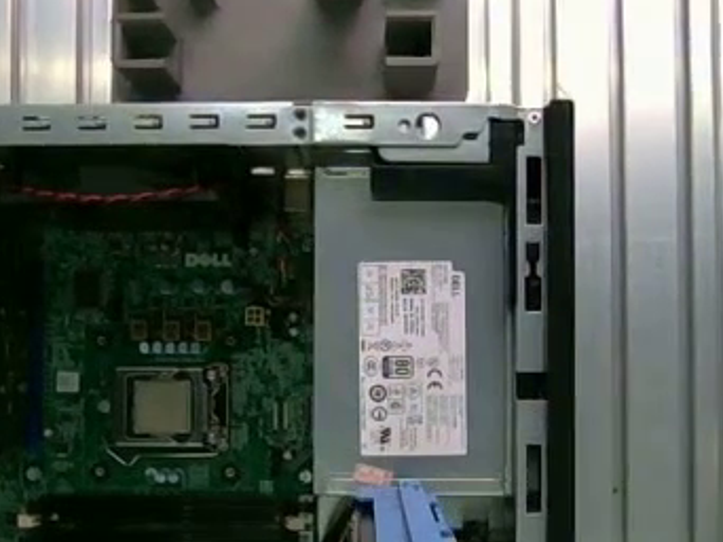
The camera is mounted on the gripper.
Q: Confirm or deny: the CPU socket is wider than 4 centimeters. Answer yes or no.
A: yes
